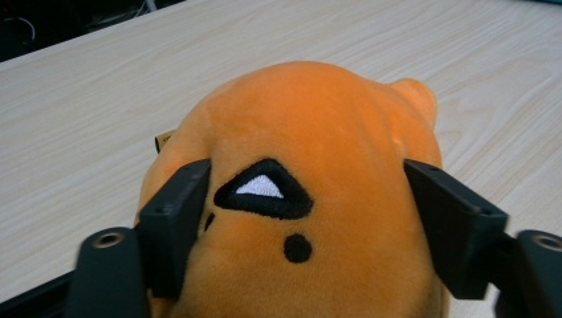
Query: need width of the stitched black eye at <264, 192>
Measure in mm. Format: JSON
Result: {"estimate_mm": 15}
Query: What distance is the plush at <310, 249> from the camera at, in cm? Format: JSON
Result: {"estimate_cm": 7.2}
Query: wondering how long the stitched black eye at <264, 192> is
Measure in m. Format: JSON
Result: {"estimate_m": 0.022}
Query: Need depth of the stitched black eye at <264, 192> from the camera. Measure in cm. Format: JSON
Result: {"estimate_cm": 7.8}
